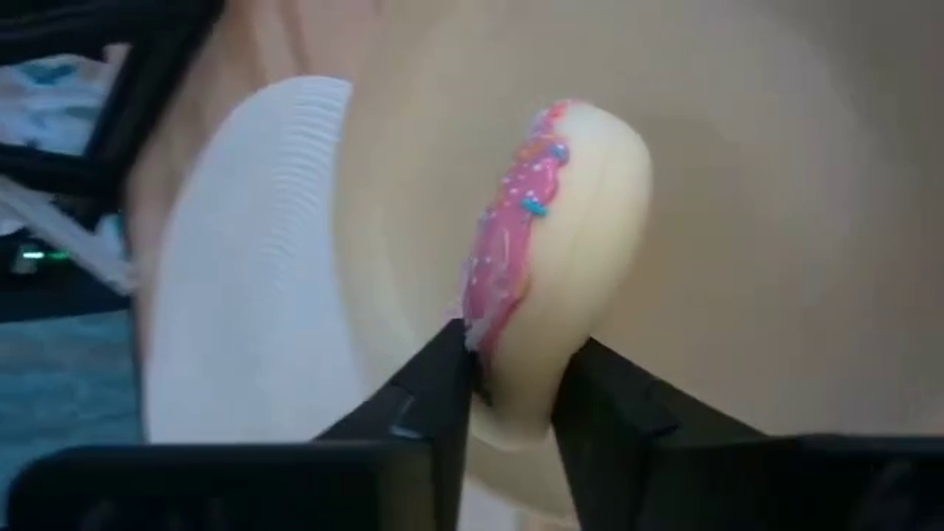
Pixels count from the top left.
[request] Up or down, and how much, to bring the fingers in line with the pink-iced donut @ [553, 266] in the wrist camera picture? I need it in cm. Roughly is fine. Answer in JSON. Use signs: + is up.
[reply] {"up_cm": 3}
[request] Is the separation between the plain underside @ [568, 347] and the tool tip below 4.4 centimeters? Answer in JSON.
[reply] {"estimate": true}
